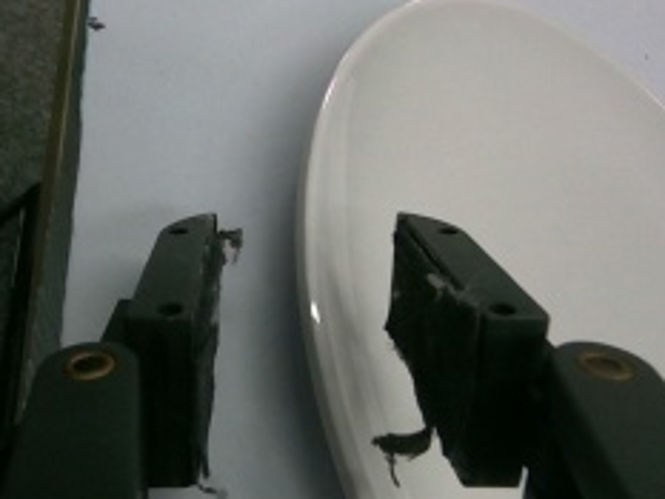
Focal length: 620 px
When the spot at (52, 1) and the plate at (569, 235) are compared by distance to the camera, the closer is the plate at (569, 235).
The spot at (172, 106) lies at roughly 0.124 m from the camera.
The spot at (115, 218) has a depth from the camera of 0.107 m.
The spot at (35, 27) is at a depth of 0.781 m.
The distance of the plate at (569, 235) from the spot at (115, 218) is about 0.138 m.
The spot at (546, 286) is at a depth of 0.177 m.
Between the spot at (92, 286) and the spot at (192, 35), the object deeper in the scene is the spot at (192, 35).
